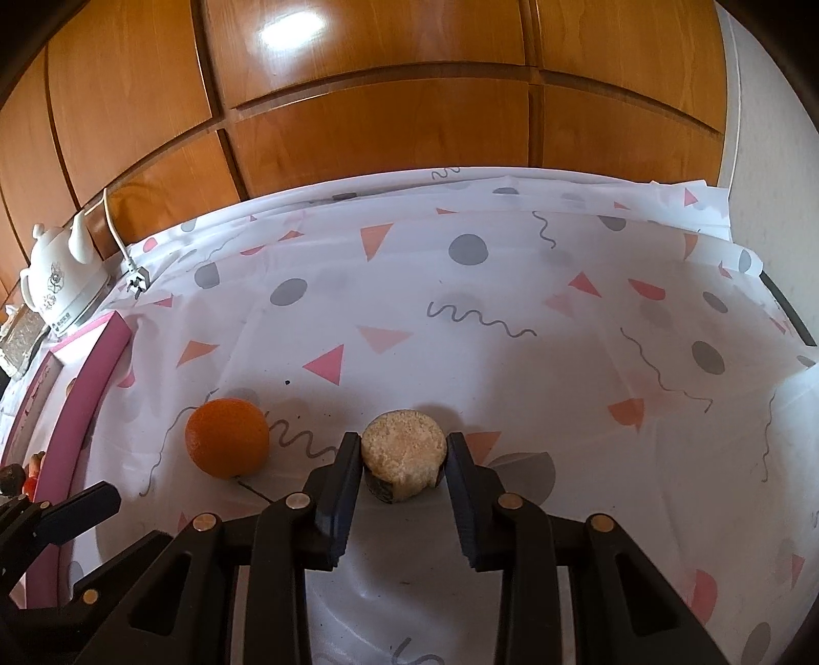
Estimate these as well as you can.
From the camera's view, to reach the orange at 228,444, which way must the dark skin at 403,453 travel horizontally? left
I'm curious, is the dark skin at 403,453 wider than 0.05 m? no
